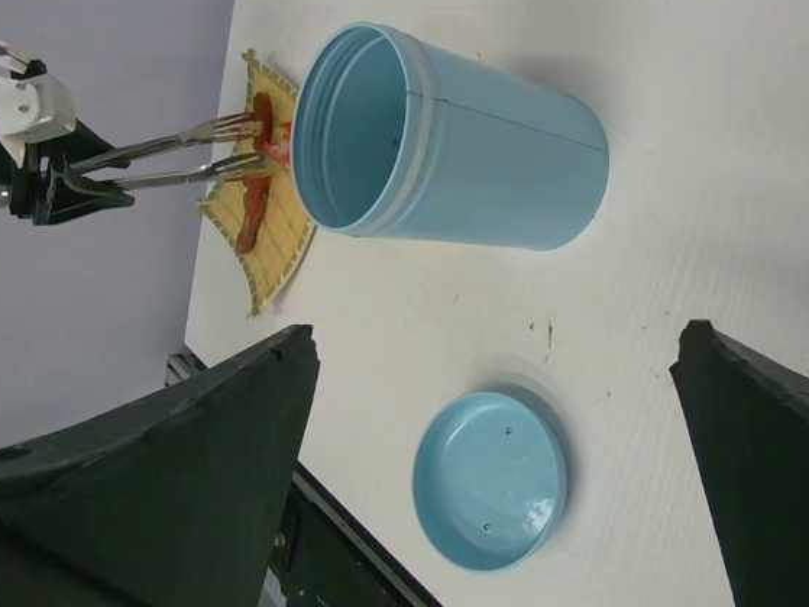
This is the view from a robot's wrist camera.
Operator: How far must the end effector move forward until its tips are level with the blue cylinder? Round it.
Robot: ~14 centimeters
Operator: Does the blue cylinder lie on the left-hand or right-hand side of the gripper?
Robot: Left
